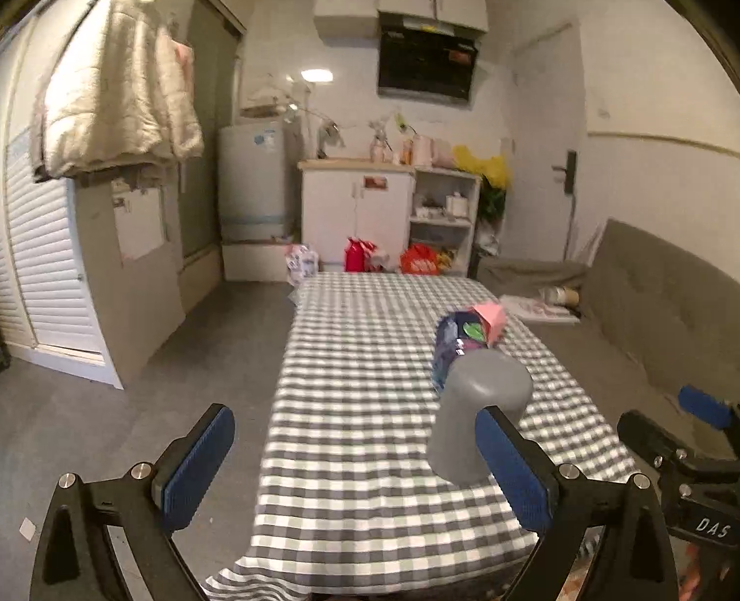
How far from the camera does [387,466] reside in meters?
0.23

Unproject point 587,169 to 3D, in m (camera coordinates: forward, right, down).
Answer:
(1.173, 1.141, -0.705)

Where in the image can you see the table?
(365, 507)

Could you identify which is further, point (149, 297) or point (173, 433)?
point (149, 297)

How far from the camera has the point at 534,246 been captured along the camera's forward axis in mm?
1752

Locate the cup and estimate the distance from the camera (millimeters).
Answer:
(460, 432), 198 millimeters

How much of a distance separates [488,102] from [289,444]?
266.7 cm

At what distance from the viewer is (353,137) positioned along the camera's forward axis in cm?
208.4

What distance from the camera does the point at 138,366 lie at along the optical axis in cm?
98.3

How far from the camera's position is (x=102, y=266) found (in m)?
0.76

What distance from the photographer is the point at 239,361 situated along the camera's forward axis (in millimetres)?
1151

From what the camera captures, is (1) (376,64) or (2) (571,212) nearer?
(2) (571,212)

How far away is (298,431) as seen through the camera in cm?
25.9

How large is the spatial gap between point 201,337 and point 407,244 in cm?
141.1

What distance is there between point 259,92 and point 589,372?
2.68 m

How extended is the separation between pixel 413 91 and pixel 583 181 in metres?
1.41

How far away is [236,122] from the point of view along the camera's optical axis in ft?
6.24

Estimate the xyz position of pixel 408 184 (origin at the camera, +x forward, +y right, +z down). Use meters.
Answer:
(1.877, 0.256, -0.766)

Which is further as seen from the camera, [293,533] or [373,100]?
[373,100]
